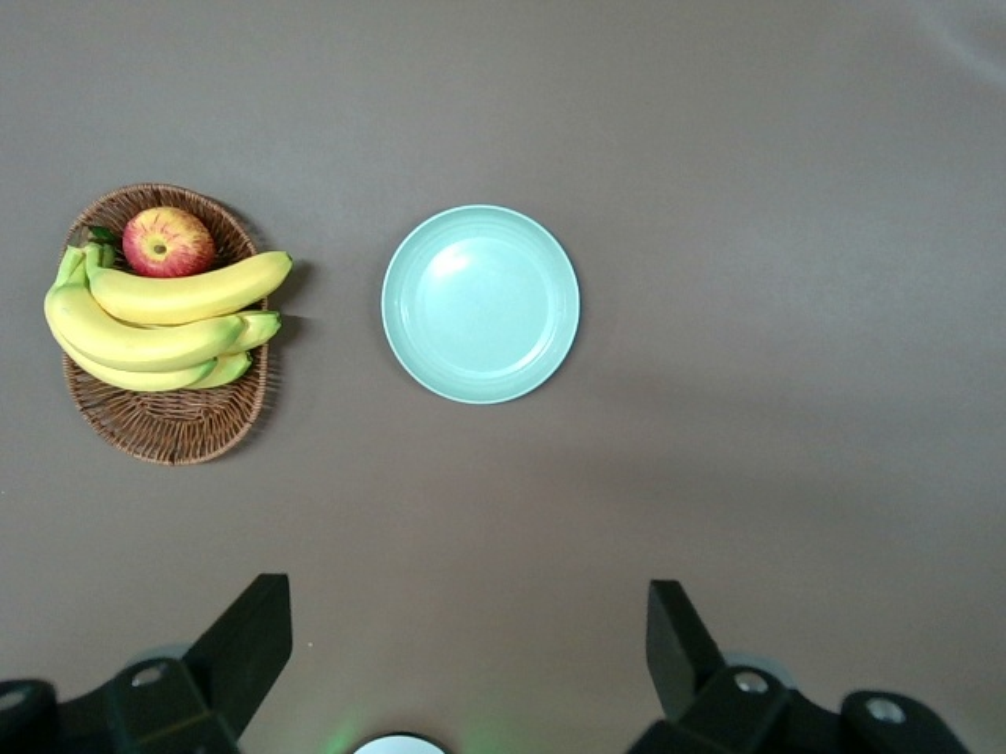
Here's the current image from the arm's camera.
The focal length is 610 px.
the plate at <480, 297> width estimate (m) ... 0.199
